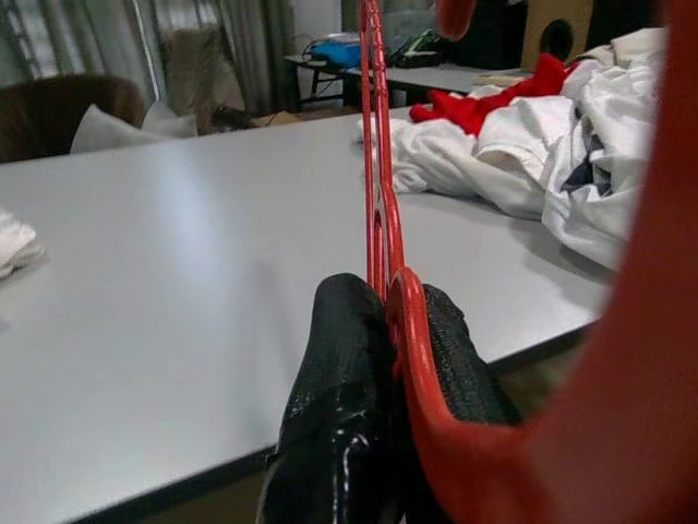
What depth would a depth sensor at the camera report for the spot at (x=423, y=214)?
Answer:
~0.413m
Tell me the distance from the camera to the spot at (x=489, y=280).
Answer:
~0.314m
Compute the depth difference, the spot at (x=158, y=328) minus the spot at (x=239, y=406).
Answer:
~0.062m
